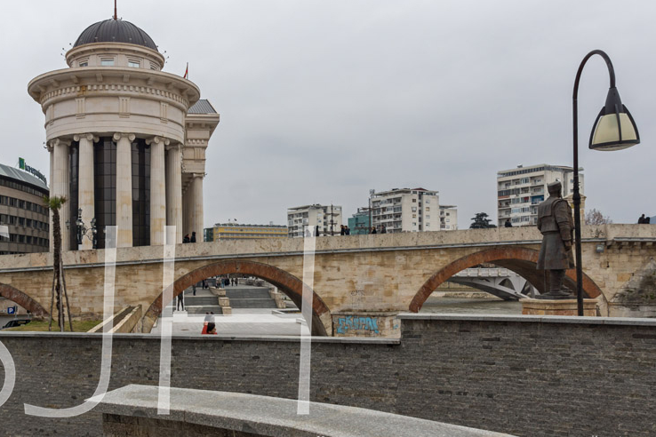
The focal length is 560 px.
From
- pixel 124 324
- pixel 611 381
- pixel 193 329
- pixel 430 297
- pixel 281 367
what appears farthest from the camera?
pixel 430 297

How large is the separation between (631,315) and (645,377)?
16856mm

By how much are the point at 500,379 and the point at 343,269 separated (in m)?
14.0

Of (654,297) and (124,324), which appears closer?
(124,324)

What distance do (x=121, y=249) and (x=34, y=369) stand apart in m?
10.2

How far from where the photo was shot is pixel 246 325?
3491 cm

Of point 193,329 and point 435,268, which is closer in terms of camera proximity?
point 435,268

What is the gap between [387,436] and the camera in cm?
438

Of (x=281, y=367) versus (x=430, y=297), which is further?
(x=430, y=297)

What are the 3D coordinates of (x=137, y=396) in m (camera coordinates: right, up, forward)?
(-1.79, -1.68, 5.29)

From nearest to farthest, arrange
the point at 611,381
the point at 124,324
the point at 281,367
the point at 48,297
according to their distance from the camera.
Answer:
the point at 611,381
the point at 281,367
the point at 124,324
the point at 48,297

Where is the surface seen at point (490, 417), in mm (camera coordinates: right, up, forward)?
(2816, -3451, 9879)

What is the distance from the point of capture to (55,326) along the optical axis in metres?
20.5

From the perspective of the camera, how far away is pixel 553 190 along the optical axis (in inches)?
456

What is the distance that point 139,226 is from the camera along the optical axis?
117ft

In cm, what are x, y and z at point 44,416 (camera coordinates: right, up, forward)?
(-688, -479, 1360)

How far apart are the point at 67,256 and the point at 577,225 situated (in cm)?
1996

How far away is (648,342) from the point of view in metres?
8.91

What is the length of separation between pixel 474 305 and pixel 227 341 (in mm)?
49279

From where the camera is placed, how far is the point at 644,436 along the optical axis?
8818 millimetres

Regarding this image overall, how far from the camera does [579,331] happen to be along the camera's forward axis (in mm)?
9358

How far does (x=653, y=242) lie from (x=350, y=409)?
23.9 meters

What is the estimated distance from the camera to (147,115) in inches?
1365
